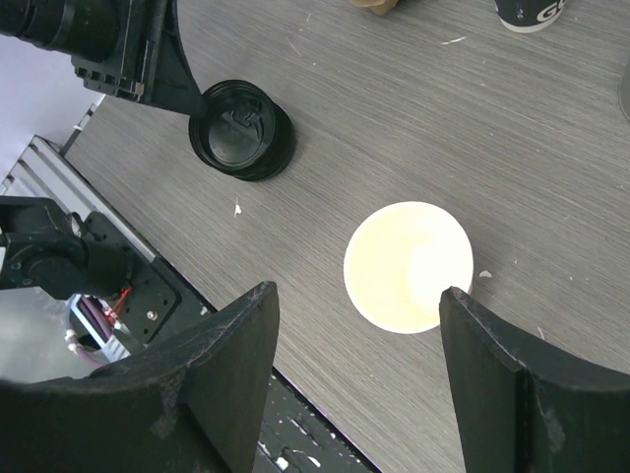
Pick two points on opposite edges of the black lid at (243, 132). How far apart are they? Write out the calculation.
True size ~ 8.7 cm
Edge pixels: (222, 170), (265, 94)
Apparent size = sqrt((265 - 222)**2 + (170 - 94)**2) = 87 px
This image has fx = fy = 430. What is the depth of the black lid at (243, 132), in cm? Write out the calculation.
Distance = focal length * true size / apparent size = 430 * 8.7 / 87 = 43.0 cm
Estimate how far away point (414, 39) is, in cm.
44.9
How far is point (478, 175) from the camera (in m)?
0.392
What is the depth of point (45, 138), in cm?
66.3
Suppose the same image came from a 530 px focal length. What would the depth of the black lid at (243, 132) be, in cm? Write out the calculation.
Distance = focal length * true size / apparent size = 530 * 8.7 / 87 = 53.0 cm
